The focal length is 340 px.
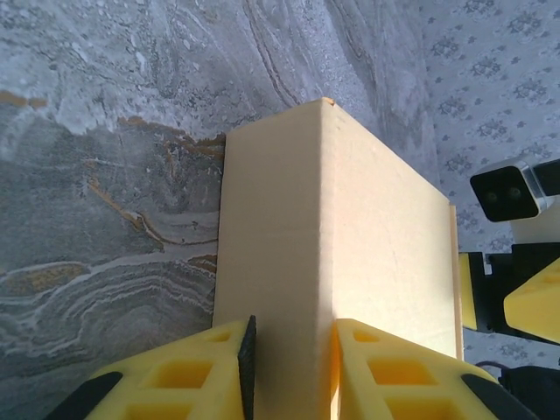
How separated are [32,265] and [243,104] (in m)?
0.090

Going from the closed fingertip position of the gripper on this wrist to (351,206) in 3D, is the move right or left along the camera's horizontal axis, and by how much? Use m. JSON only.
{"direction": "right", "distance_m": 0.019}

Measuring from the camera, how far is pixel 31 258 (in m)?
0.067

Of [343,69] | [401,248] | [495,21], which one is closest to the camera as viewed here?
[401,248]

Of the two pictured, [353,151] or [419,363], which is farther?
[353,151]

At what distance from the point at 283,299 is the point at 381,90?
0.931 ft

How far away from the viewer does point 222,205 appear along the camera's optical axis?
114 millimetres

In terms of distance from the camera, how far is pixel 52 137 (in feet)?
0.238

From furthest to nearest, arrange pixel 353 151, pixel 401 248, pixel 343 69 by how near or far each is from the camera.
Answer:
pixel 343 69, pixel 401 248, pixel 353 151

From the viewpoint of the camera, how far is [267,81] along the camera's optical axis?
0.488 feet

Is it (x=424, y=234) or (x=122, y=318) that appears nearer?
(x=122, y=318)

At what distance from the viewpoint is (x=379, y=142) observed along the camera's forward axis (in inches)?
5.04

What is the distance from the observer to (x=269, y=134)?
10.7 centimetres

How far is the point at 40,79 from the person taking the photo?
0.234 feet

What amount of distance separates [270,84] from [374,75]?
18.5cm

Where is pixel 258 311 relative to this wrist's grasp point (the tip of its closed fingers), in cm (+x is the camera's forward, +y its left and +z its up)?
(0.4, 0.9, 0.6)

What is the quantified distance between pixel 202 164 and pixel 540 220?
24.1 centimetres

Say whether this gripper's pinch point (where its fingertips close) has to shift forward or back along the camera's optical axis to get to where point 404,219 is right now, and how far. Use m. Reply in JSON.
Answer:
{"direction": "forward", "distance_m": 0.053}

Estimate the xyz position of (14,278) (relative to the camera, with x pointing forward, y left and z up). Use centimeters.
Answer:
(6.5, 5.1, -1.3)

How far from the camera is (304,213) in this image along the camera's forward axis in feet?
0.307

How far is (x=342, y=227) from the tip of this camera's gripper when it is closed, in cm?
3.5

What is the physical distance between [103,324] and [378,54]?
328mm

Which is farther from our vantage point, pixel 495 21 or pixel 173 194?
pixel 495 21

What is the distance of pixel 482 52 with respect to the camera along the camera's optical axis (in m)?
0.625

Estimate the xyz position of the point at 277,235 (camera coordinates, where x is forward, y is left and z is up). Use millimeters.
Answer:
(98, 2, -7)

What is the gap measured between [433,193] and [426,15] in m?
0.631

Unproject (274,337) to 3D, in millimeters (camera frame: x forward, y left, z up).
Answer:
(92, 3, -34)
